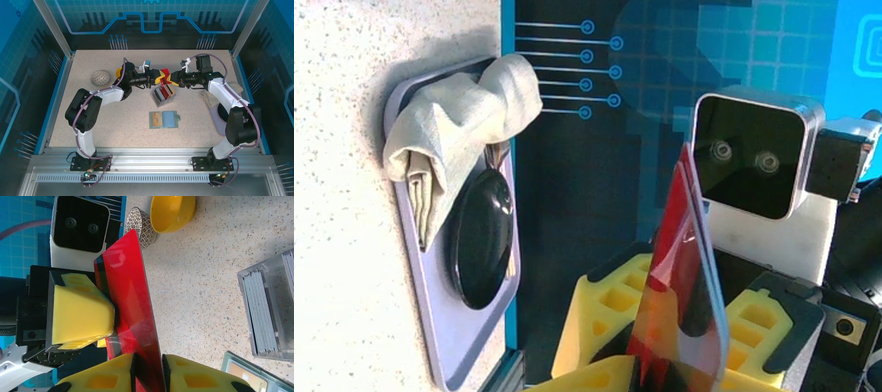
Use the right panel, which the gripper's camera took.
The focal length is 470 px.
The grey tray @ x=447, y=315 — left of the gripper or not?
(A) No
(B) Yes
B
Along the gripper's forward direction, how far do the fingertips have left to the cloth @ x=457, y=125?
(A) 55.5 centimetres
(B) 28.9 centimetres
B
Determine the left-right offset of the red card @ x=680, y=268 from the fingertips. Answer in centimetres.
right: 0.4 centimetres
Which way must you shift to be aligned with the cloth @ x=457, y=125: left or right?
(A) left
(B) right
A
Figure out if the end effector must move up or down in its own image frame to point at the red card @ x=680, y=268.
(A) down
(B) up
B
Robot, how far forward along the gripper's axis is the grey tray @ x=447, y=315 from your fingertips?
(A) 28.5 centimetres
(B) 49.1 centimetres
A
